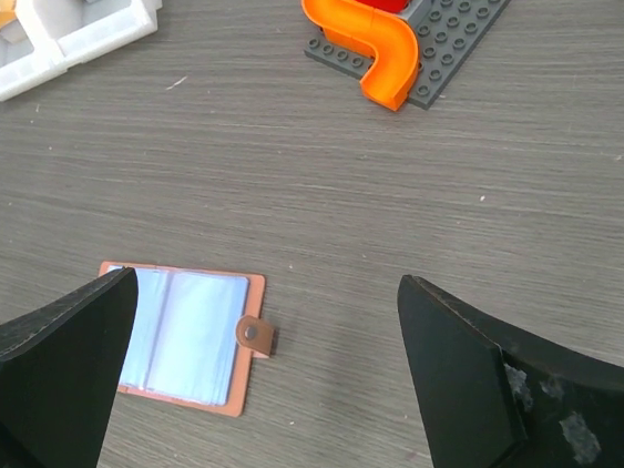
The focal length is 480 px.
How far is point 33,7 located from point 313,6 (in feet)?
0.959

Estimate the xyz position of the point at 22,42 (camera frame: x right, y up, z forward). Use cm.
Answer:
(-36.4, 24.1, 56.8)

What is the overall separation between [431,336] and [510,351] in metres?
0.034

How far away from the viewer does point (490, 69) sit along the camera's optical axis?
0.378 meters

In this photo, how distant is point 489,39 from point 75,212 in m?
0.399

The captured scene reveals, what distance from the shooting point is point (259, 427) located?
335 mm

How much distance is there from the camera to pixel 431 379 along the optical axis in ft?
0.403

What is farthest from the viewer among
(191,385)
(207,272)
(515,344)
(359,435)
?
(207,272)

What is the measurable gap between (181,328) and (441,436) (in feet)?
0.909

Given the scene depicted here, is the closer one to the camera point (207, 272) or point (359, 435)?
point (359, 435)

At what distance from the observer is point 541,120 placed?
35.3 centimetres

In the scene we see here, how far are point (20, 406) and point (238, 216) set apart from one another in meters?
0.320

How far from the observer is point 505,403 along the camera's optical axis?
86mm

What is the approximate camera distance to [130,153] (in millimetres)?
456

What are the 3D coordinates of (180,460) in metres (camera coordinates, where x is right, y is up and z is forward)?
(-0.097, -0.165, 0.342)

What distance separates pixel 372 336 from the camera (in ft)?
1.097

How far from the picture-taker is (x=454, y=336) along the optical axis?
0.108 metres

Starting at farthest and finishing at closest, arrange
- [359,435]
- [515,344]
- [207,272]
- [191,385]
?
[207,272]
[191,385]
[359,435]
[515,344]

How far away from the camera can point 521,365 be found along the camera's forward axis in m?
0.082

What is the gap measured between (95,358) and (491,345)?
0.091 metres

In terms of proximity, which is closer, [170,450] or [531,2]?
[170,450]

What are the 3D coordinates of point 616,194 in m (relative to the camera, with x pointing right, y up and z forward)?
(0.195, 0.025, 0.323)

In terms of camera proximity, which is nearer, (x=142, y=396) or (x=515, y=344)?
(x=515, y=344)
